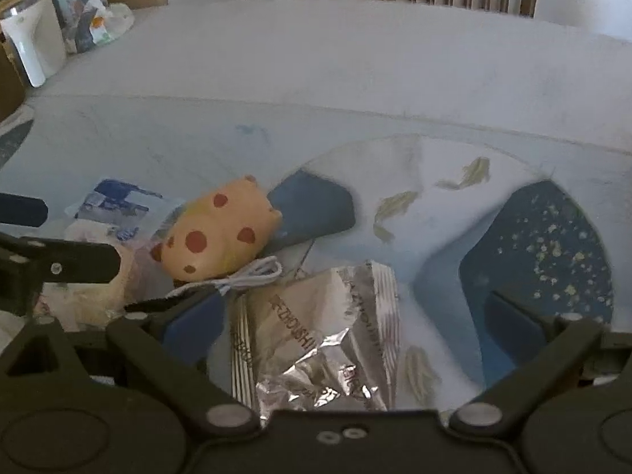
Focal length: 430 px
How wide is the yellow spotted plush toy from the gripper's point of view?
Looks like 48 mm.
how far apart the yellow spotted plush toy near column 220, row 235 and the silver foil packet near column 319, row 328
That's roughly 83 mm.
Which has the lower depth value, the yellow spotted plush toy or the silver foil packet?
Going with the silver foil packet.
